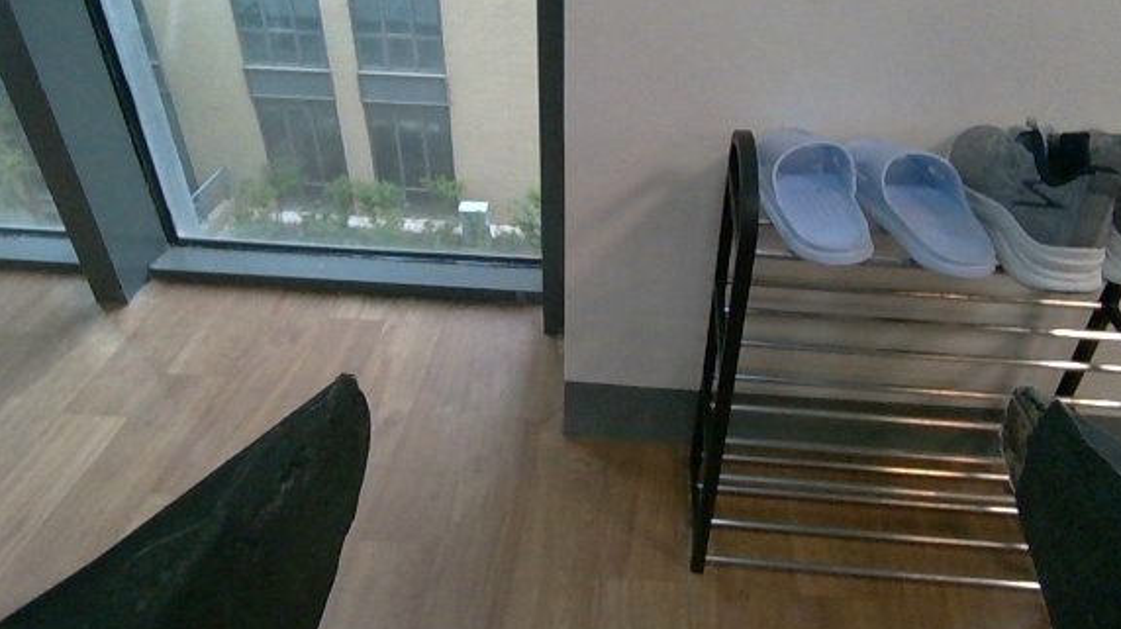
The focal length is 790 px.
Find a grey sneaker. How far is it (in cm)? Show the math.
Position in the image: (1033, 198)
Edges: (1011, 130), (1081, 290)
Span in pixels = √((1081 − 1011)² + (290 − 130)²) = 175 px
Actual span ≈ 16.9 cm
Distance = focal length × actual span ÷ span in pixels = 790 × 16.9 ÷ 175 = 76.3 cm
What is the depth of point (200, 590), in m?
0.066
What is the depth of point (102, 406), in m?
1.252
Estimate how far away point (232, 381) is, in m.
1.295
